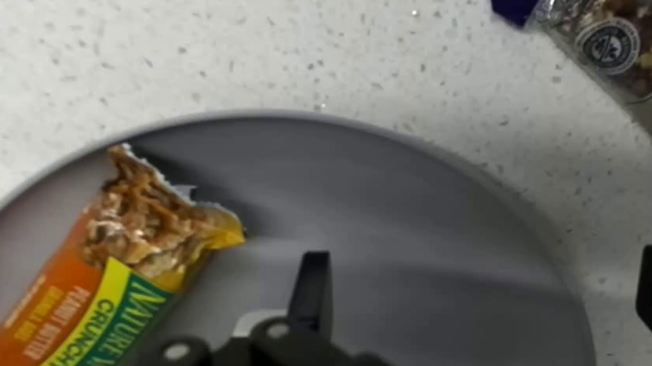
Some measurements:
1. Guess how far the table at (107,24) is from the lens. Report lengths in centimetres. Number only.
19.5
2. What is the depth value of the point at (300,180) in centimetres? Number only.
20.8
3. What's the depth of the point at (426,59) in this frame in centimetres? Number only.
19.9
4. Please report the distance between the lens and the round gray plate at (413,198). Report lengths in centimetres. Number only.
20.8
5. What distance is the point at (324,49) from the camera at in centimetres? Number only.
19.8
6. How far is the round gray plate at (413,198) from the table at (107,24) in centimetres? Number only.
11.8
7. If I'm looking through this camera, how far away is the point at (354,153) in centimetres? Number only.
20.1
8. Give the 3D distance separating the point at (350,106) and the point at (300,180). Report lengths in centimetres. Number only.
3.2
